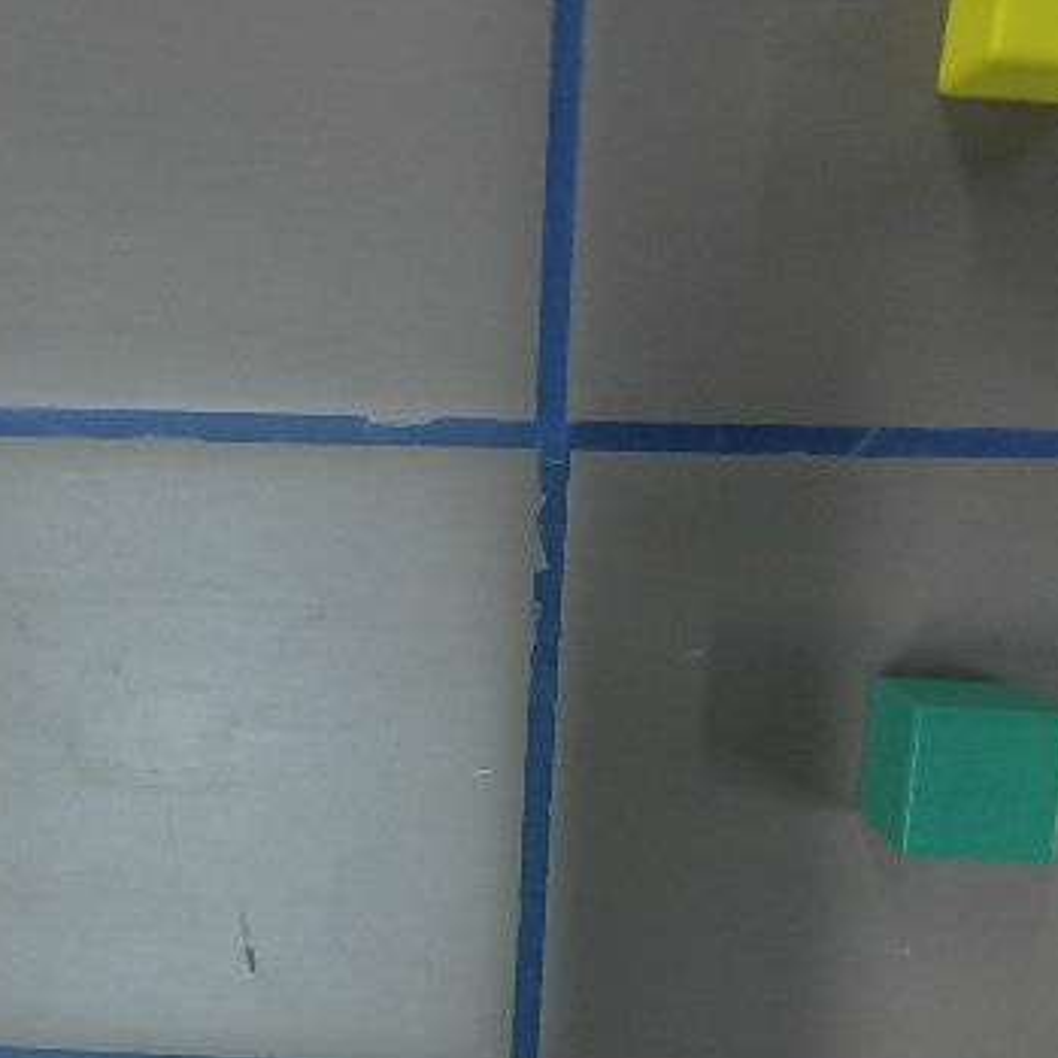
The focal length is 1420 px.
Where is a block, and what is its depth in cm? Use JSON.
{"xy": [968, 759], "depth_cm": 43.6}
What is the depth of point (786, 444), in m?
0.469
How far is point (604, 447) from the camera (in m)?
0.474
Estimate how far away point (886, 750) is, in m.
0.462
